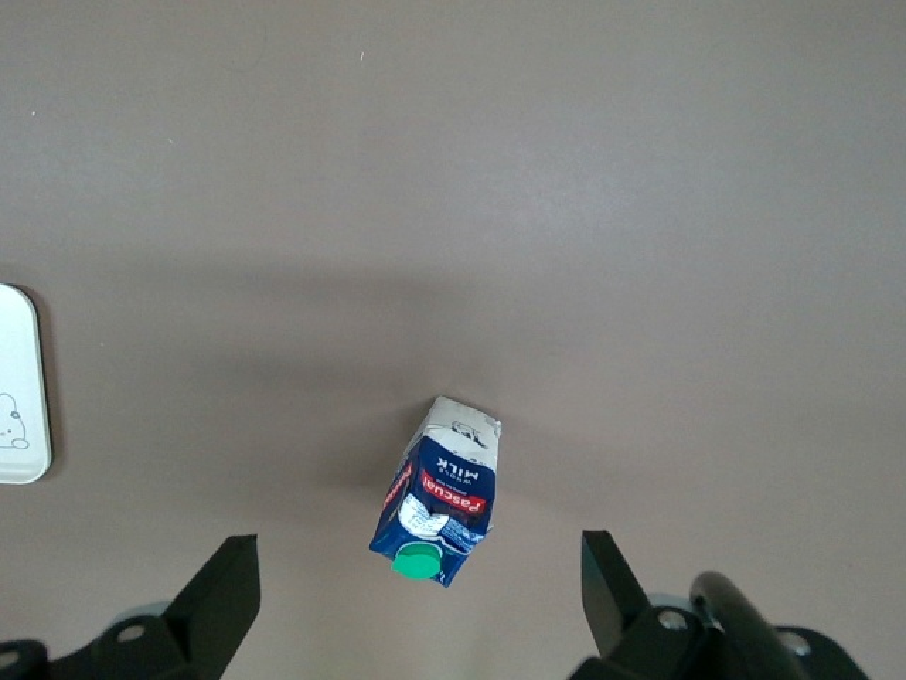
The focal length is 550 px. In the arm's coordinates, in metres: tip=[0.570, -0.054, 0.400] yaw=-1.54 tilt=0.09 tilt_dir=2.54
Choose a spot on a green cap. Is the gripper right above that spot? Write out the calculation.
Green cap: pixel (416, 560)
Spot straight below the gripper: (462, 327)
Offset right in the image ≈ -0.027 m
Offset up in the image ≈ -0.136 m
Image right, in the arm's axes = (cos(yaw), sin(yaw)) = (cos(-1.54), sin(-1.54)) = (0.031, -1.000)
Image up, in the arm's axes = (-sin(yaw), cos(yaw)) = (1.000, 0.031)
Move = offset right × image right + offset up × image up = -0.027 × (0.031, -1.000) + (-0.136) × (1.000, 0.031) = (-0.137, 0.023) m
Goal = tip + move = (0.570, -0.054) + (-0.137, 0.023) = (0.433, -0.031) m
Distance to move = √((-0.137)² + 0.023²) = 0.139 m
Lined up (within 0.02 m)? 0.139 ≥ 0.02, so no
